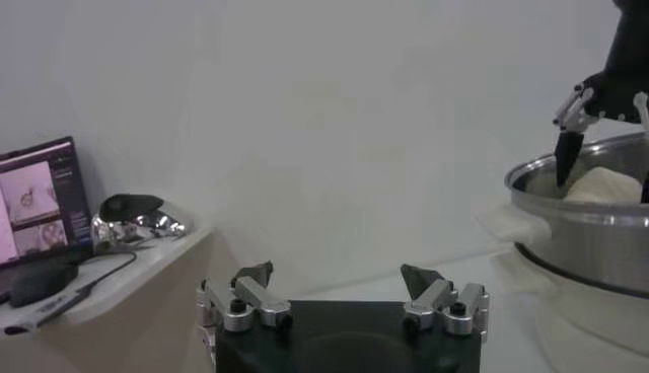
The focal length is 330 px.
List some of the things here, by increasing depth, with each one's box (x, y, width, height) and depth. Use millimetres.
- shiny silver object: [505, 133, 144, 165]; 258 mm
- black computer mouse: [98, 194, 66, 28]; 649 mm
- shiny silver object: [91, 201, 99, 48]; 661 mm
- black laptop: [0, 137, 92, 158]; 709 mm

